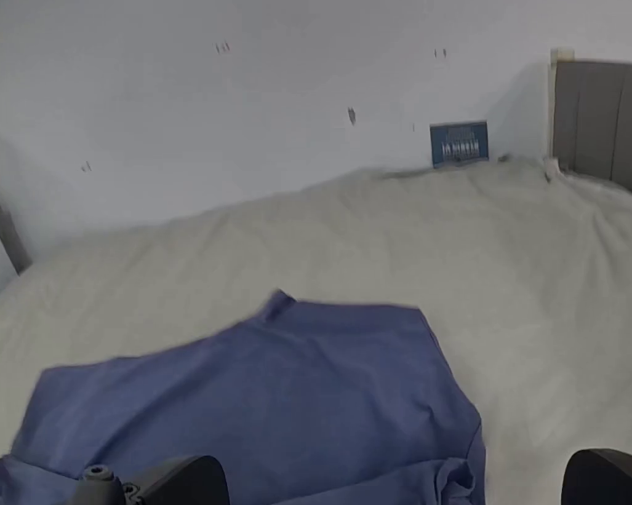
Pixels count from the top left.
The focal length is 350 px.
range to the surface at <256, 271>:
612 mm
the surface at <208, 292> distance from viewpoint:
592 mm
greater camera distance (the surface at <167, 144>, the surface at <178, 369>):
the surface at <167, 144>
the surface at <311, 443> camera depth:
294 mm
